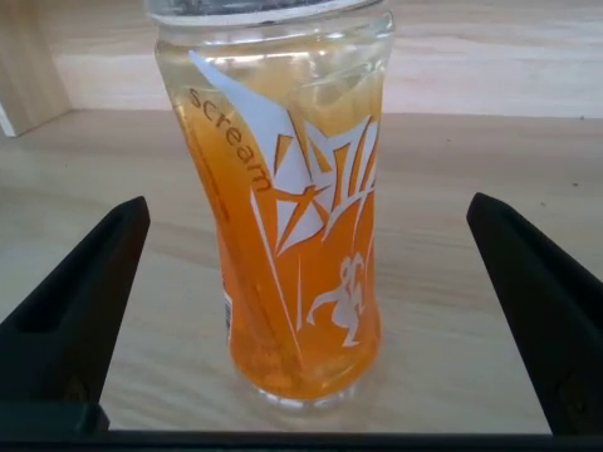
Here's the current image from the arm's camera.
Input: am i right that the spot at (449, 166) is further from camera than the bottle seen at (290, 214)
Answer in JSON.
Output: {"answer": true}
Input: Between the spot at (82, 368) and the spot at (270, 271), which is further from where the shot was taken? Answer in JSON.
Output: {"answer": "spot at (270, 271)"}
Input: How far into the scene is the spot at (510, 357), counting from the camera, in mm? Answer in JSON.
Output: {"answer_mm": 209}
Input: Determine whether the spot at (254, 285) is located at a distance greater than 80mm from the camera. Answer in JSON.
Output: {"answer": true}
